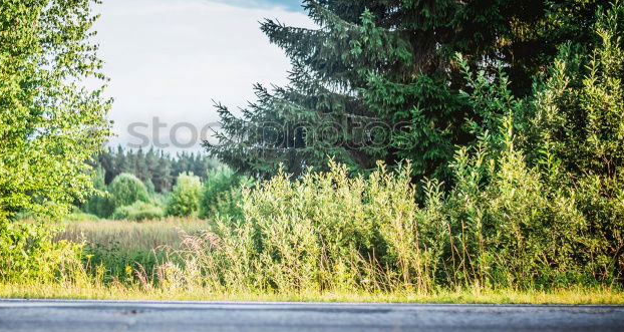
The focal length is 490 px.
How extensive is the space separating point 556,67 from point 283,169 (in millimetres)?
6655

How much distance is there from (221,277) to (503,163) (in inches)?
226

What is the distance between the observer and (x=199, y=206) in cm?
4343

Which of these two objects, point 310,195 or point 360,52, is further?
point 360,52

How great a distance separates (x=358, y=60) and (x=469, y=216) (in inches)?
231

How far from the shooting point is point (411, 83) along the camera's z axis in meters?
13.1

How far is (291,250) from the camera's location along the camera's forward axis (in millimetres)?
8976

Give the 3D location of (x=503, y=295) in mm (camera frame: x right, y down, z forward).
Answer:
(2620, 1793, 7442)

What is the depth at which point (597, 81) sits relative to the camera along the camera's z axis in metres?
10.3

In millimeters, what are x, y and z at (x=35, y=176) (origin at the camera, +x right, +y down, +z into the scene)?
(-5845, 227, 9778)

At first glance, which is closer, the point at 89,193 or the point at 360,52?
the point at 89,193

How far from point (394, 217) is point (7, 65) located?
8.49 m

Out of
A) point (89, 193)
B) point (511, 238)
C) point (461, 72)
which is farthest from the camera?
point (461, 72)

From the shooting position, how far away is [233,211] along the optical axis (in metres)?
15.9

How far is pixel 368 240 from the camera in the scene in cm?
944

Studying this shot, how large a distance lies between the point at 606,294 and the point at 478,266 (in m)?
1.89

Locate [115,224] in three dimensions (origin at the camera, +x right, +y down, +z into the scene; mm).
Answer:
(-12736, 3795, 30810)

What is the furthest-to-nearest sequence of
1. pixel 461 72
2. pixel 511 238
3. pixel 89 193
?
pixel 461 72
pixel 89 193
pixel 511 238

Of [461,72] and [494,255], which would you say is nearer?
[494,255]

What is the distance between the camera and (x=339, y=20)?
1320 cm

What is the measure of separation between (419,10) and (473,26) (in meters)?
1.45

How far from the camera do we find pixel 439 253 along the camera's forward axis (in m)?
9.13

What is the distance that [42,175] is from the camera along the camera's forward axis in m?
9.83
